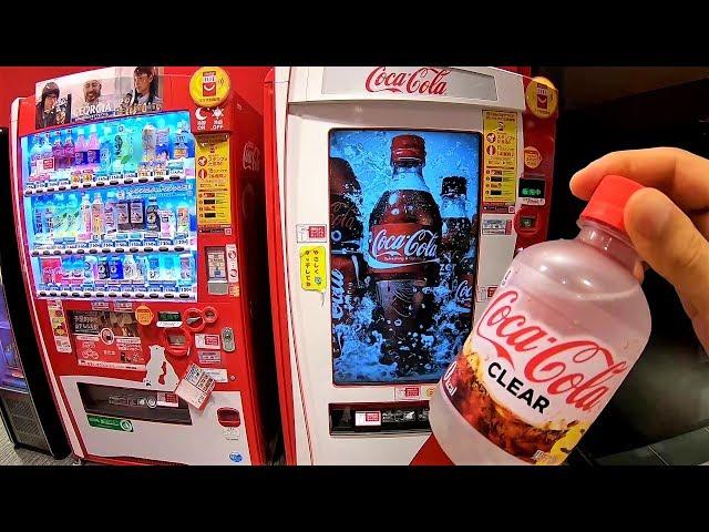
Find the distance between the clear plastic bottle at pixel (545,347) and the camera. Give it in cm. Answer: 18.2 centimeters
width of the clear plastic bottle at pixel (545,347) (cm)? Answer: 6.6 centimeters
